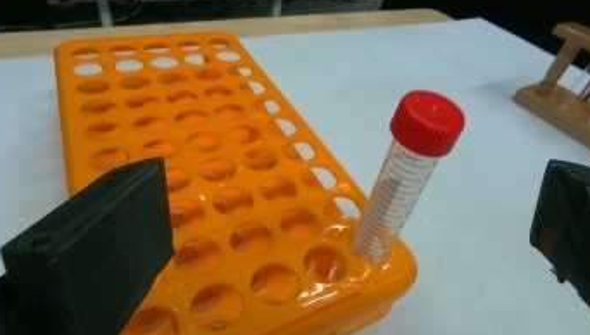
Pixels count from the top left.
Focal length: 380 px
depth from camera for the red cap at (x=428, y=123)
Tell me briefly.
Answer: About 10.8 centimeters from the camera.
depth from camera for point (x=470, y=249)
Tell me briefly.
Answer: About 23.1 centimeters from the camera.
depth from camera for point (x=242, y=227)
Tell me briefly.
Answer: About 16.5 centimeters from the camera.
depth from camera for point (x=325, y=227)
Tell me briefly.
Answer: About 16.9 centimeters from the camera.
